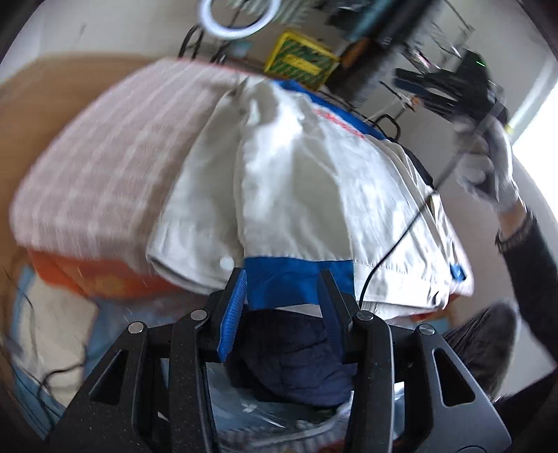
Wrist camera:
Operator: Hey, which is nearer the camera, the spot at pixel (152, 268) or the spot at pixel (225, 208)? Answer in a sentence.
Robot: Pretty sure it's the spot at pixel (152, 268).
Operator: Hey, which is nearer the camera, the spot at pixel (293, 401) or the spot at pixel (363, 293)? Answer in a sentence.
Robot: Pretty sure it's the spot at pixel (363, 293).
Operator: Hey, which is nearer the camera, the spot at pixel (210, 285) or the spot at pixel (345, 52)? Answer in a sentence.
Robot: Pretty sure it's the spot at pixel (210, 285).
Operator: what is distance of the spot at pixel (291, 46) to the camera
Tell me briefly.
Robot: Somewhere near 80.5 cm.
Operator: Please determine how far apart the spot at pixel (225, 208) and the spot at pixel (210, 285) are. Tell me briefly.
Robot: Roughly 8.6 cm.
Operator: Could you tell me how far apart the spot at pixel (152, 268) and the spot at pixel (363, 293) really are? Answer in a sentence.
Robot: It's about 22.7 cm.
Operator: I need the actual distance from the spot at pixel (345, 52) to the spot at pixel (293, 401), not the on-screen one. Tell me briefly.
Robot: approx 145.7 cm
